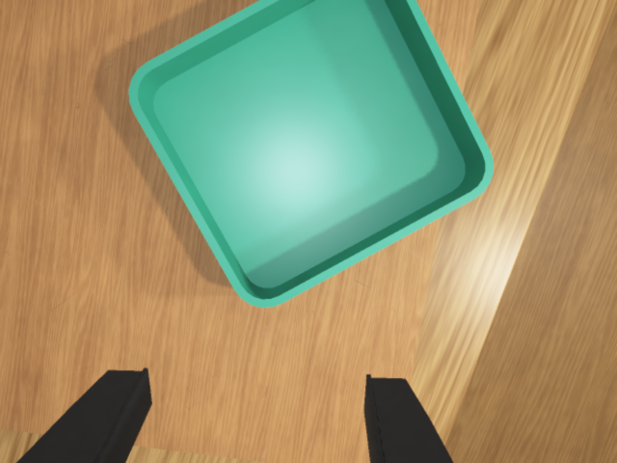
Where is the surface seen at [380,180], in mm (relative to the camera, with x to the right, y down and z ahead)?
(61, -43, 413)

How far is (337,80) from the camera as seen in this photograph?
404 mm

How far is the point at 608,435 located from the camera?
1372 mm

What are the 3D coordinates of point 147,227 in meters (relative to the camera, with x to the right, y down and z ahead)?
(-0.135, -0.004, 0.411)

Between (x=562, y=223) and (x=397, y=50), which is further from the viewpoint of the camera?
(x=562, y=223)

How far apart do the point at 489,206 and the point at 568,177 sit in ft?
3.40

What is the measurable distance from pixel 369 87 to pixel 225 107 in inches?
4.77

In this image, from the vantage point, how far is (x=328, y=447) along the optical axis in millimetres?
435

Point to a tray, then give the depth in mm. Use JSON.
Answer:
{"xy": [310, 137], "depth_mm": 407}

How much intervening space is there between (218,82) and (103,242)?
0.540 ft

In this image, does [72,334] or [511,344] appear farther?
[511,344]

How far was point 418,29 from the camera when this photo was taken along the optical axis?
1.199 feet

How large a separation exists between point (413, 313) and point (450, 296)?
0.120 feet

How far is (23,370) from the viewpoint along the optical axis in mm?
417

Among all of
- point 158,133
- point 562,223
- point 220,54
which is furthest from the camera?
point 562,223

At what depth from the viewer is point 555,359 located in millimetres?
1345

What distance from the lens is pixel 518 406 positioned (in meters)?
1.35

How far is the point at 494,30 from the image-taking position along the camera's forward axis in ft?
1.34
